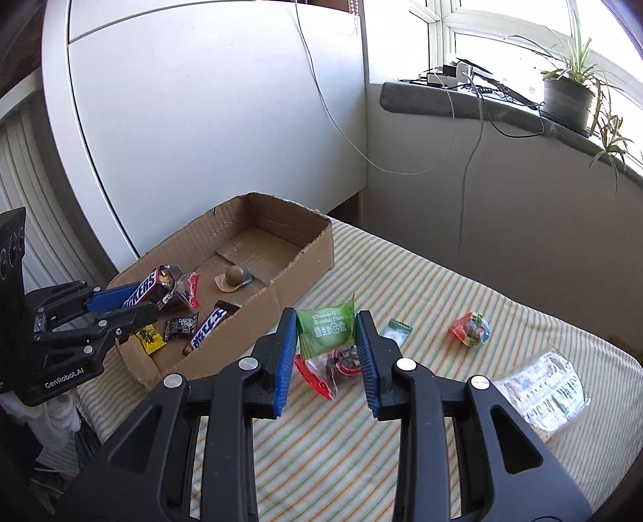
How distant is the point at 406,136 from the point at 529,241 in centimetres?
40.3

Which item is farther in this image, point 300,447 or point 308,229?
point 308,229

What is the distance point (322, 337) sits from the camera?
0.116 m

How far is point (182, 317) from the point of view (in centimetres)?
24.6

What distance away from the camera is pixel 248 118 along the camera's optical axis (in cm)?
36.4

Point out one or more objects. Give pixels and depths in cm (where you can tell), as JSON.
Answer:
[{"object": "potted plant", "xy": [566, 99]}, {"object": "blue bar", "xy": [208, 328]}, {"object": "clear packet", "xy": [544, 389]}, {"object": "small green-white candy", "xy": [395, 330], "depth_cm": 23.2}, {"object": "red-wrapped snack", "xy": [334, 369], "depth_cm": 18.5}, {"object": "red-orange wrapped ball", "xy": [470, 328], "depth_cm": 20.6}]

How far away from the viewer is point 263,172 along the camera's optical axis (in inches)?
17.48

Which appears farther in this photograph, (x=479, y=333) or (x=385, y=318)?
(x=385, y=318)

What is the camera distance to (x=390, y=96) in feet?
1.660

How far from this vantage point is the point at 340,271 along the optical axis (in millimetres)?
308

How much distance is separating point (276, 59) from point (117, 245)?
40.4 cm

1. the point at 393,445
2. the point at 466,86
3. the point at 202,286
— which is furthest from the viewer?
the point at 466,86

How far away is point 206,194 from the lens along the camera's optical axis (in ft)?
1.220

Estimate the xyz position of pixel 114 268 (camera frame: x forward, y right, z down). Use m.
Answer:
(0.277, -0.307, 0.013)

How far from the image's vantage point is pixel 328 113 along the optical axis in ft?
1.592

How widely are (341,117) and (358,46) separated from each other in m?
0.208

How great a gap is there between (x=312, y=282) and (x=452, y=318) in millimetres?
162

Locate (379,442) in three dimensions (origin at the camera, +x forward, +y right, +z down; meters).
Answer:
(0.160, 0.046, 0.147)
